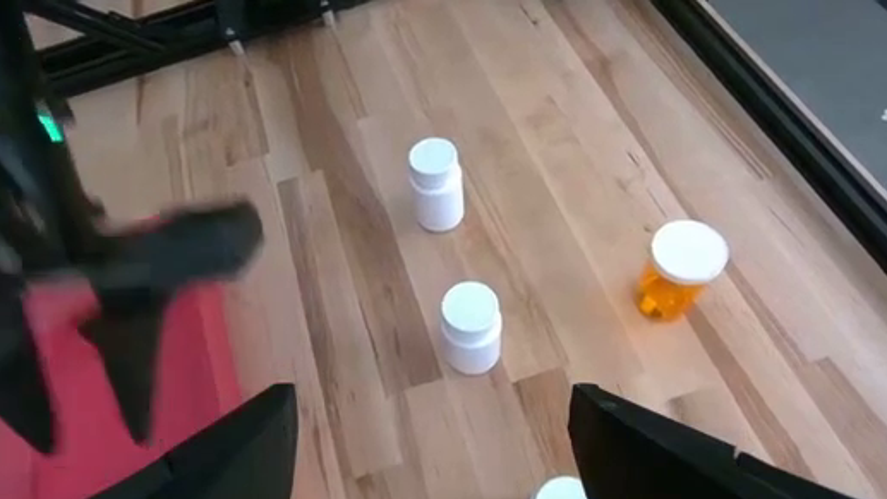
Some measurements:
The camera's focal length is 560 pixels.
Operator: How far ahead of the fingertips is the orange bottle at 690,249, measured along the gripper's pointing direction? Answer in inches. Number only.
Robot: 9.6
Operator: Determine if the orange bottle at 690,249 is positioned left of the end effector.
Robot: No.
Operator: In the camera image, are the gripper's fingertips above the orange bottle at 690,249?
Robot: No.
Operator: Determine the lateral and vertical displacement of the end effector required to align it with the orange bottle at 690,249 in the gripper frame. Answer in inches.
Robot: right 7.0 and down 1.3
